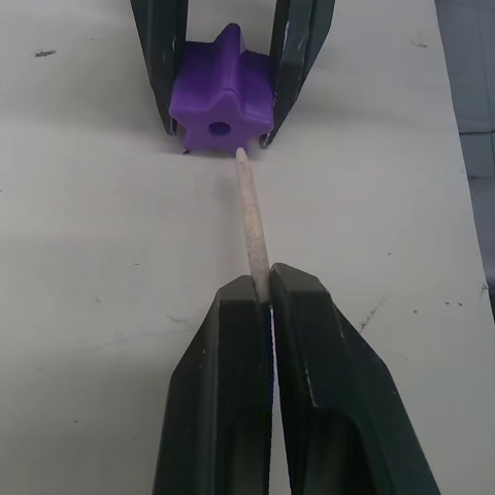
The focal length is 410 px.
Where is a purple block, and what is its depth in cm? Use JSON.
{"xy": [221, 103], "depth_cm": 11.6}
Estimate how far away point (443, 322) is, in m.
0.122
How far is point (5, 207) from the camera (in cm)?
12.4
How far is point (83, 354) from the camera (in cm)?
10.8
